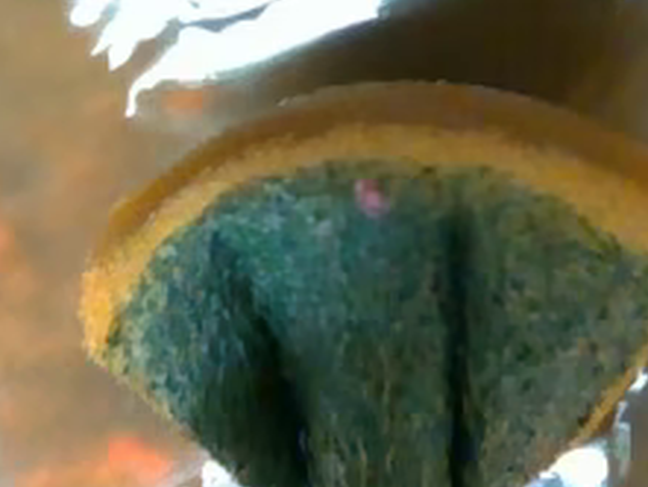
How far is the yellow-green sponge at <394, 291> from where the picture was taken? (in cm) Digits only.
7.7

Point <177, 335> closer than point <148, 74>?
yes

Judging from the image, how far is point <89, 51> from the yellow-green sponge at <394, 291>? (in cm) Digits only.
7.0

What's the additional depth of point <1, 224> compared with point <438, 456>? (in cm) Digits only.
6.5

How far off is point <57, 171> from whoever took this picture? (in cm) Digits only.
13.6

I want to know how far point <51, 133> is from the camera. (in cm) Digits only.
13.4

